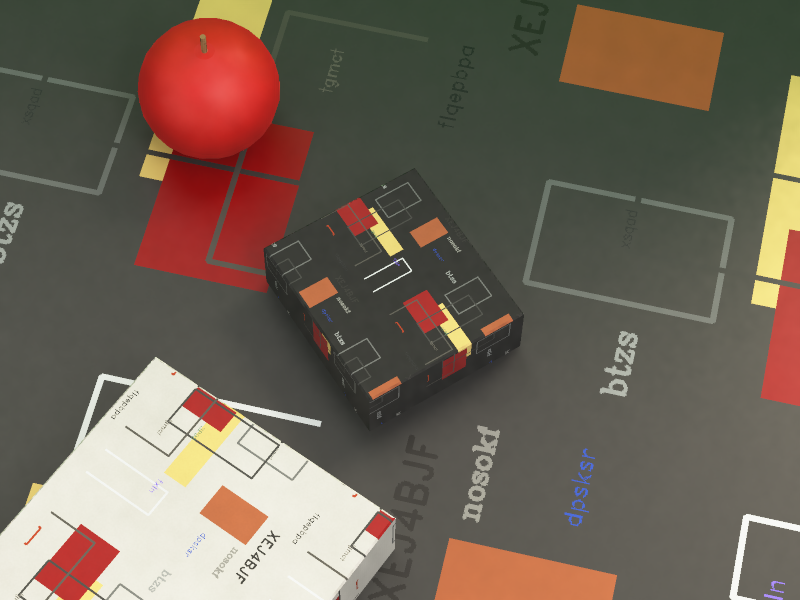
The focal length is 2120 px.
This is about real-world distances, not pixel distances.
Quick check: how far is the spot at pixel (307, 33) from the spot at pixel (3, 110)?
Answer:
about 14.0 cm
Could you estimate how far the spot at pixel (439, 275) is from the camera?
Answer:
about 86.4 cm
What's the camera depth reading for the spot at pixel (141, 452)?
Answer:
about 82.1 cm
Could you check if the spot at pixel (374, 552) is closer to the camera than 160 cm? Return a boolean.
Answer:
true
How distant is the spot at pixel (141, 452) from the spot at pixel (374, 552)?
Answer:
about 9.9 cm
